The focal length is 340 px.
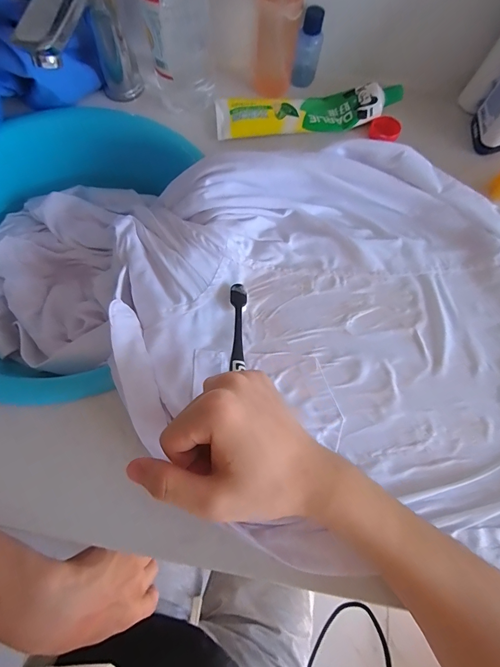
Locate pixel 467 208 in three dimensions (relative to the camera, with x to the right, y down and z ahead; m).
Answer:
(0.208, -0.120, 0.344)

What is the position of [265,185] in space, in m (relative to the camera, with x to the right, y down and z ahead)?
(0.015, -0.147, 0.343)

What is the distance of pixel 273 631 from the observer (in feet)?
1.528

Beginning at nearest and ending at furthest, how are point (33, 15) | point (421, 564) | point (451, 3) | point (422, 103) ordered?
point (421, 564), point (33, 15), point (451, 3), point (422, 103)

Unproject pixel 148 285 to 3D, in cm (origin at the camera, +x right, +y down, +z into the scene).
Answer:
(-9.5, -4.5, 31.2)

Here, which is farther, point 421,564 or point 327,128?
point 327,128

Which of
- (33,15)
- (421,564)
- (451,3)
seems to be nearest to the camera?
(421,564)

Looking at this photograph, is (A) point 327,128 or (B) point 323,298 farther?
(A) point 327,128

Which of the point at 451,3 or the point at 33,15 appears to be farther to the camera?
the point at 451,3

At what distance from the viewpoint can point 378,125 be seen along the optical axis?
40.2 centimetres

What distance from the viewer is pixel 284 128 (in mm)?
397

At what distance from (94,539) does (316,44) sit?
53.3 centimetres

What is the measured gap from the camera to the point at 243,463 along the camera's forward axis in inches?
7.59

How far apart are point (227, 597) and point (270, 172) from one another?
22.72 inches

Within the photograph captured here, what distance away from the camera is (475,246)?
0.348 m

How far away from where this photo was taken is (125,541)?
0.831 feet

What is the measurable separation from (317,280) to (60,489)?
0.292 metres

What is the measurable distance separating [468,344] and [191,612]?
0.490 metres

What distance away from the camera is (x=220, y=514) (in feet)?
0.608

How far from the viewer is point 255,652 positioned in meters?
0.446

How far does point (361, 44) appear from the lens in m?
0.421

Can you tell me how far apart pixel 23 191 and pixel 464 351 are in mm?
522

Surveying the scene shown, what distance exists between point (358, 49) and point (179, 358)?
43.0cm
